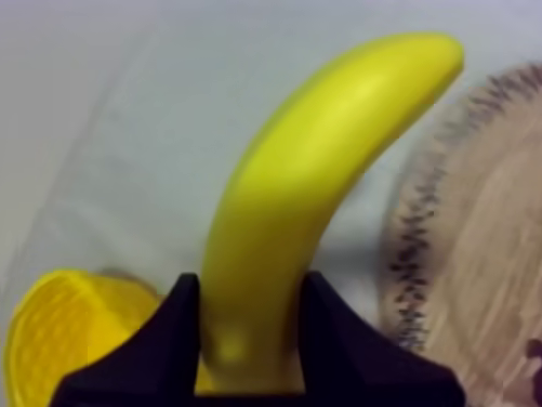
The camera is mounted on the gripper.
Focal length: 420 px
Say whether pixel 418,283 is located less than 400 mm from the camera that shot this. (yes/no)
Yes.
Checking: how far is pixel 463,297 from my camera right now? A rough figure will do.
300 mm.
Give the 3D distance separating pixel 435,116 and pixel 418,283. A rough figure will do.
135 mm.
Say whether pixel 208,82 sits closer to the lens than pixel 473,25 does. (yes/no)
No.
Give me the range from the camera to pixel 435,116. A rough figure will do.
322 mm.
